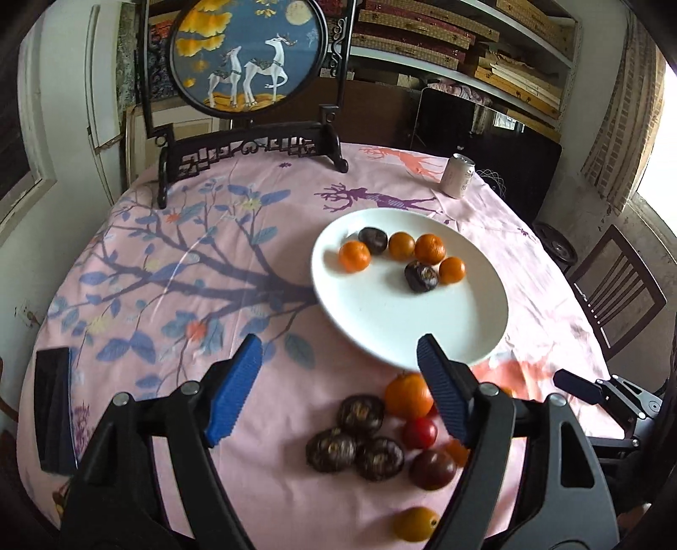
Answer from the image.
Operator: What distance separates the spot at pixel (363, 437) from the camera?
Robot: 18.2cm
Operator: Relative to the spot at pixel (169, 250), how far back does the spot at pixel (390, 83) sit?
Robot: 69.1cm
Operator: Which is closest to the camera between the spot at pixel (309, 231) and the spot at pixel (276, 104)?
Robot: the spot at pixel (309, 231)
